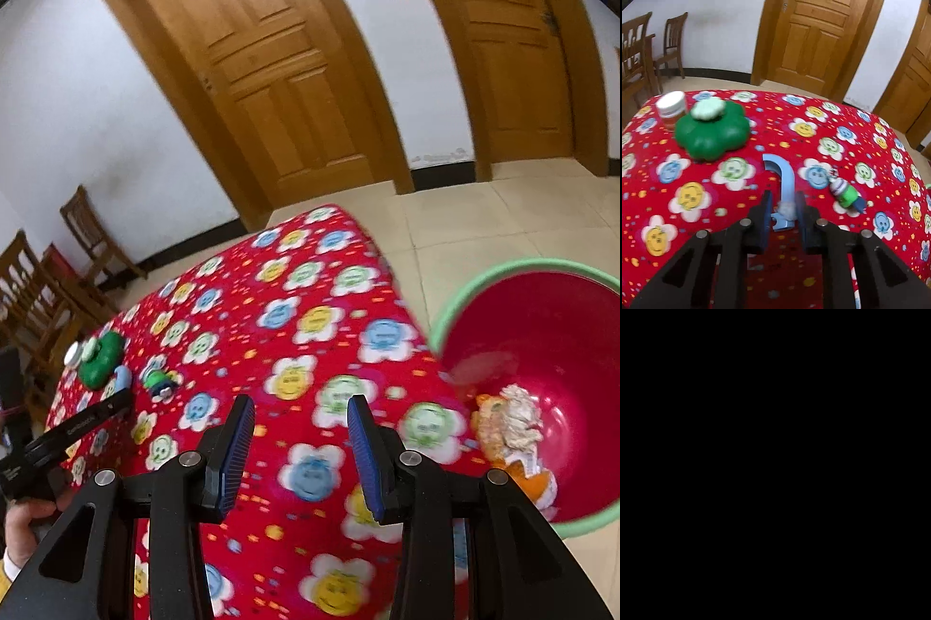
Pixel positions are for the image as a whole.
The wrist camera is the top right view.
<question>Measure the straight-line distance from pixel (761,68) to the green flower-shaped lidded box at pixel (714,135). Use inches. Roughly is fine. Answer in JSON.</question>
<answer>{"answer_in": 60}</answer>
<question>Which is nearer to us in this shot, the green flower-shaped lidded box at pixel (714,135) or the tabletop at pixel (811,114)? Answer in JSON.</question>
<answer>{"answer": "green flower-shaped lidded box"}</answer>
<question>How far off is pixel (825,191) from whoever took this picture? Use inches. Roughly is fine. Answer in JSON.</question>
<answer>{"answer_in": 6}</answer>
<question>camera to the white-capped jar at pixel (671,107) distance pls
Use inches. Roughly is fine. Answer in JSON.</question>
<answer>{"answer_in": 5}</answer>
